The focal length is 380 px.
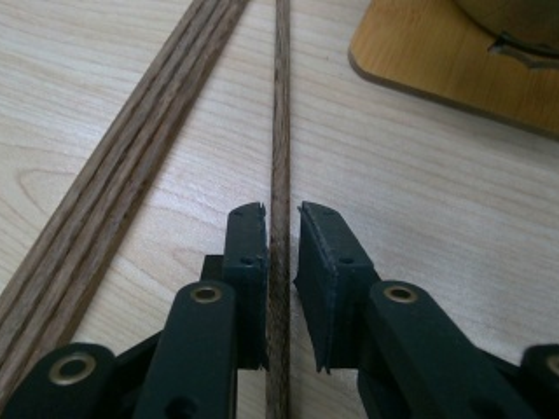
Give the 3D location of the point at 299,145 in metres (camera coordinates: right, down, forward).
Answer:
(0.007, -0.022, 0.133)

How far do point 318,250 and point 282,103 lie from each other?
0.07 m

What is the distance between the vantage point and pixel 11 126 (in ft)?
0.45

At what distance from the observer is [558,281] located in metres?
0.12

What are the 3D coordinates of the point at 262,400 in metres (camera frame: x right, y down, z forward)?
(-0.004, 0.049, 0.097)

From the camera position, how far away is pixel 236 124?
137 millimetres

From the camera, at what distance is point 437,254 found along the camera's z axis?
0.12 metres

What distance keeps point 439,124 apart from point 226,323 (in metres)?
0.11

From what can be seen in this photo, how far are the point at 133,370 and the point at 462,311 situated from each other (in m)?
0.09

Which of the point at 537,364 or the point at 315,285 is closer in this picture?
the point at 537,364

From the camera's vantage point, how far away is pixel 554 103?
133mm

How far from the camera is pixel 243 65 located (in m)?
0.15

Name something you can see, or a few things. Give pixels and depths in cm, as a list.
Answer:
- single dark wooden chopstick [282,105]: 13.8 cm

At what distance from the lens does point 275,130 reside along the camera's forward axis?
135mm

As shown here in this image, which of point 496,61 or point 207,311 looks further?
point 496,61

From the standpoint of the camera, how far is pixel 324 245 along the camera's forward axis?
8.1 centimetres

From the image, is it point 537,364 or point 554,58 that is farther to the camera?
point 554,58

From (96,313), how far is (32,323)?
0.02 metres
